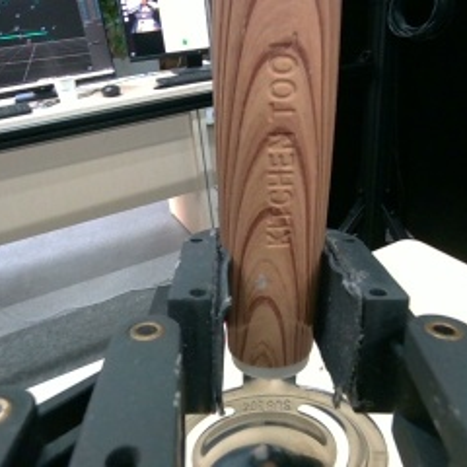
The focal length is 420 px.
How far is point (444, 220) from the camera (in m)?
1.298
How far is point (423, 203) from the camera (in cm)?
135.8
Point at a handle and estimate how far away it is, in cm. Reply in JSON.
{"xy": [277, 176], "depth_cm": 8.8}
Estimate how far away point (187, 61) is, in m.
2.367
